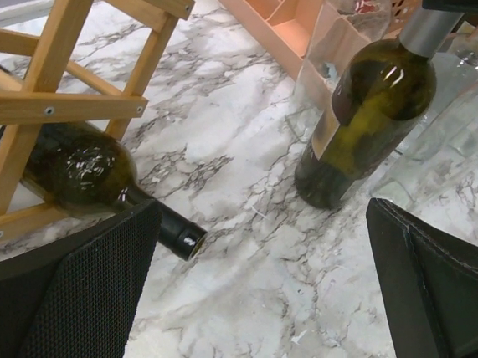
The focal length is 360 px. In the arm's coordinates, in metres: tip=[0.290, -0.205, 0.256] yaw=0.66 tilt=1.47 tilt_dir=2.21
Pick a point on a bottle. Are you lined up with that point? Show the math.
Bottle: at (384, 94)
Going straight down, the gripper lands at: (223, 320)
Error right in the image ≈ 0.097 m
Error up in the image ≈ 0.126 m
Image right, in the arm's axes = (cos(yaw), sin(yaw)) = (cos(0.66), sin(0.66)) = (0.790, 0.613)
Image up, in the arm's axes = (-sin(yaw), cos(yaw)) = (-0.613, 0.790)
Move = error right · image right + error up · image up = 0.097 · (0.790, 0.613) + 0.126 · (-0.613, 0.790) = (-0.001, 0.159) m
Goal = tip + move = (0.290, -0.205) + (-0.001, 0.159) = (0.289, -0.046) m
Distance to move = √((-0.001)² + 0.159²) = 0.159 m
Lined up (within 0.02 m)? 0.159 ≥ 0.02, so no
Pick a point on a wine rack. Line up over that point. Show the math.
Wine rack: at (22, 106)
Going straight down, the gripper lands at: (223, 320)
Error right in the image ≈ -0.144 m
Error up in the image ≈ 0.087 m
Image right, in the arm's axes = (cos(yaw), sin(yaw)) = (cos(0.66), sin(0.66)) = (0.790, 0.613)
Image up, in the arm's axes = (-sin(yaw), cos(yaw)) = (-0.613, 0.790)
Move = error right · image right + error up · image up = -0.144 · (0.790, 0.613) + 0.087 · (-0.613, 0.790) = (-0.167, -0.020) m
Goal = tip + move = (0.290, -0.205) + (-0.167, -0.020) = (0.123, -0.225) m
Distance to move = √((-0.167)² + (-0.020)²) = 0.168 m
Lined up before the move (within 0.02 m)? 0.168 ≥ 0.02, so no
